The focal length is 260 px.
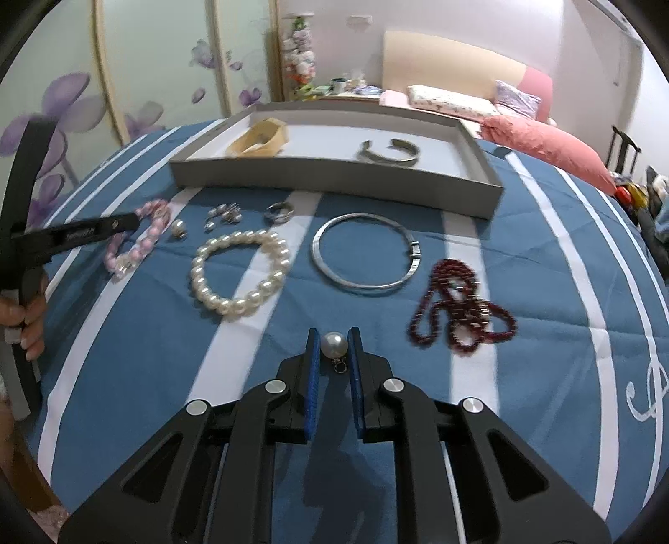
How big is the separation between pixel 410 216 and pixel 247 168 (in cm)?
14.7

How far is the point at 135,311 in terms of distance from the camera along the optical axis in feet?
0.462

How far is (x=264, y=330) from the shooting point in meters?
0.136

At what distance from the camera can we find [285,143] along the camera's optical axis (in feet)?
0.966

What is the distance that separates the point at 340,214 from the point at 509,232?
5.82 inches

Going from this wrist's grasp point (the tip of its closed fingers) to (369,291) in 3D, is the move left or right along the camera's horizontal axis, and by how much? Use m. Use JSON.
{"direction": "right", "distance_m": 0.020}

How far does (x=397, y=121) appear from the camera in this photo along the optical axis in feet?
1.047

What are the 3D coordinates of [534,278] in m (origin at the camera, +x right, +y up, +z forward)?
(0.152, -0.005, 0.153)

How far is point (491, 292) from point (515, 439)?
0.399 ft

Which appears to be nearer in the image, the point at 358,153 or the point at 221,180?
the point at 221,180

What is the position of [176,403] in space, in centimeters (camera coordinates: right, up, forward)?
(-8.4, -7.0, 10.5)

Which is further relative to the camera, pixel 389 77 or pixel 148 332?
pixel 389 77

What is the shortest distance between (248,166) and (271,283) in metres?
0.121

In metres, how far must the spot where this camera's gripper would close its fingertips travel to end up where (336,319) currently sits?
0.015

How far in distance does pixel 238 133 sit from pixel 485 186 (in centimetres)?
33.8

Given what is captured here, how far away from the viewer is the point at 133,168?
316 millimetres

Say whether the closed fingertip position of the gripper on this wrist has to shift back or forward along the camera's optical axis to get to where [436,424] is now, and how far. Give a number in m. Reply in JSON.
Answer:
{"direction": "back", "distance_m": 0.070}

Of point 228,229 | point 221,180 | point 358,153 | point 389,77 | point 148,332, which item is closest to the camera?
point 148,332

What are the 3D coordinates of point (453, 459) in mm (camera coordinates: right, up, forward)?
(34, -53, 53)

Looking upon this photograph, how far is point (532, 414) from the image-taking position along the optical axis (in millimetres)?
93

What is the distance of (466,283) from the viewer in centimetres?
15.0

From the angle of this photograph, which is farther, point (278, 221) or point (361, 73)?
point (361, 73)

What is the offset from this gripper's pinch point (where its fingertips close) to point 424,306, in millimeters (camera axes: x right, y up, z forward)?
(51, 16, 13)

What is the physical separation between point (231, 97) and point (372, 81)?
115.1 centimetres

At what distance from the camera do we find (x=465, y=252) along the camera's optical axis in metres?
0.170

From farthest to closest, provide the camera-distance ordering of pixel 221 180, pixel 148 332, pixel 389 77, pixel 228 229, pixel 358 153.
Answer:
pixel 389 77 → pixel 358 153 → pixel 221 180 → pixel 228 229 → pixel 148 332

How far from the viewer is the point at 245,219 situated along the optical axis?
0.649ft
